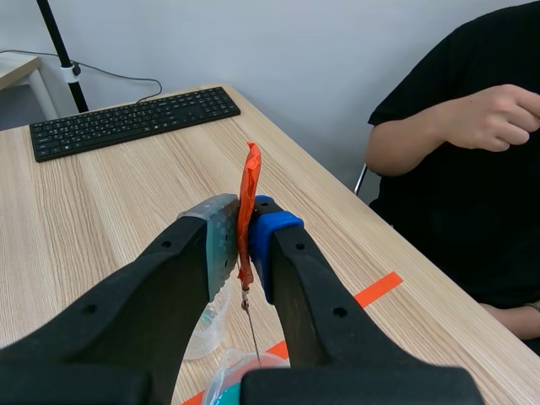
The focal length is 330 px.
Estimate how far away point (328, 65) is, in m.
0.804
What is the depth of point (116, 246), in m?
0.487
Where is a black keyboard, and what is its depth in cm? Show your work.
Pixel: (83, 132)
Edges: (32, 143), (230, 98)
Size in the image = √((230 − 32)² + (143 − 98)²) = 203 px
Actual size ≈ 41.4 cm
Depth = focal length × actual size ÷ size in the image = 330 × 41.4 ÷ 203 = 67.3 cm
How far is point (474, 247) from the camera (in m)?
0.589
